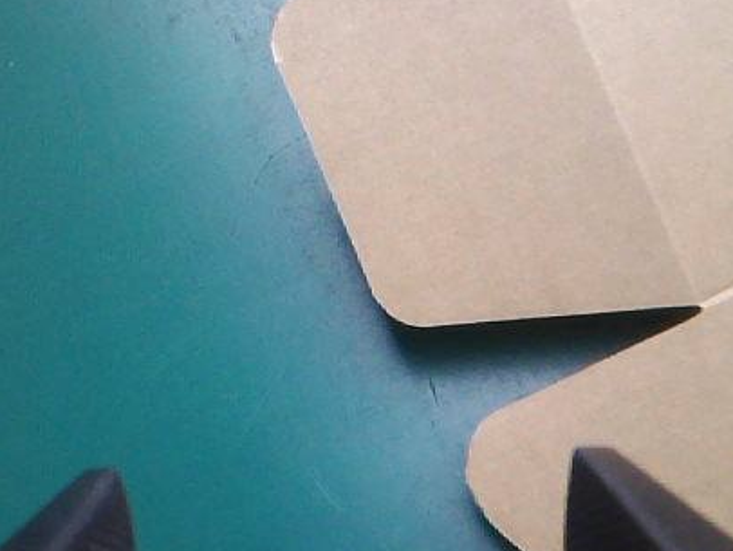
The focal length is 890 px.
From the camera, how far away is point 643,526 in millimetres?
94

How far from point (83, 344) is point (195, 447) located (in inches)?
2.59

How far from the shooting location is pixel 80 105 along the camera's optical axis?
1.309 ft

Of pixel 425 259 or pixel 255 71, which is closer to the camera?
pixel 425 259

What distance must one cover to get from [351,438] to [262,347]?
51 mm

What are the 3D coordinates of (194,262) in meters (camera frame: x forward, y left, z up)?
(0.365, 0.071, 0.005)

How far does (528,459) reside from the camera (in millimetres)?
303

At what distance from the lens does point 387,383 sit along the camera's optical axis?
13.28 inches

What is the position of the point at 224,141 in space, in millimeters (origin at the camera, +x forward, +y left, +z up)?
(382, 61, 57)

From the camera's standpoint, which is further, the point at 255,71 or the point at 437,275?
the point at 255,71

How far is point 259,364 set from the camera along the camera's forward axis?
0.35m

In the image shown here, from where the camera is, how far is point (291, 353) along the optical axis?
0.35 meters

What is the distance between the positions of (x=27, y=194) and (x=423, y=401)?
0.643ft

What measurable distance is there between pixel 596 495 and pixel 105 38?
363 mm

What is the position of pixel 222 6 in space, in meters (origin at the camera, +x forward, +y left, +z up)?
(0.406, 0.065, 0.122)

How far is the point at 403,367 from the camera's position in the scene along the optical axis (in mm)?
338

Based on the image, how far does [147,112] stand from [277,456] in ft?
0.54

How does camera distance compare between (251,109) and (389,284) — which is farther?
(251,109)

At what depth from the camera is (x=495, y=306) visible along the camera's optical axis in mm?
291

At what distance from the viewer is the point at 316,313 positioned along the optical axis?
35.0 centimetres

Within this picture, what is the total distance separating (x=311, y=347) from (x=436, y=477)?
0.07 meters
